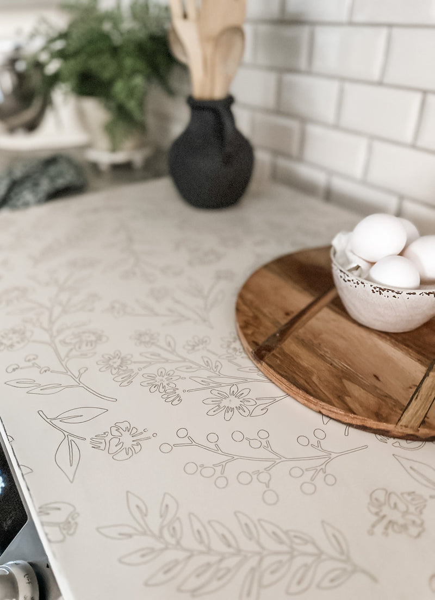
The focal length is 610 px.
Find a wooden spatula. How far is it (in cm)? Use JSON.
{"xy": [227, 58], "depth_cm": 90.3}
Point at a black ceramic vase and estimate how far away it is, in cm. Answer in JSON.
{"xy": [210, 156], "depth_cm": 91.7}
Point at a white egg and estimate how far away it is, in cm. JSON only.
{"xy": [378, 237], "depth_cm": 65.1}
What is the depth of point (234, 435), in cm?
58.7
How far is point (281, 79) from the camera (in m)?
1.079
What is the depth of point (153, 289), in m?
0.775
